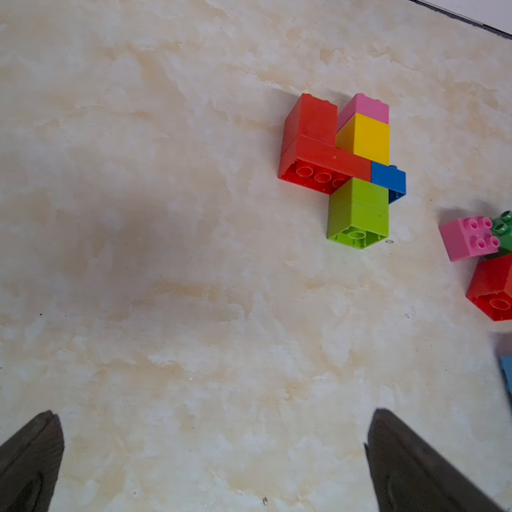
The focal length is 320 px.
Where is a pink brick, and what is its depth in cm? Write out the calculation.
Location: (470, 240)
Edge pixels: (466, 218), (473, 256)
Apparent size = sqrt((473 - 466)**2 + (256 - 218)**2) = 39 px
Physical size ~ 3.1 cm
Depth = focal length * physical size / apparent size = 320 * 3.1 / 39 = 25.4 cm
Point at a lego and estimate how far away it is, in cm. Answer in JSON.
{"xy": [508, 284], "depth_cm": 25.4}
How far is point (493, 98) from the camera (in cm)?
36.1
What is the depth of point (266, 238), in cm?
24.9
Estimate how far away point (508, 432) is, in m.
0.253
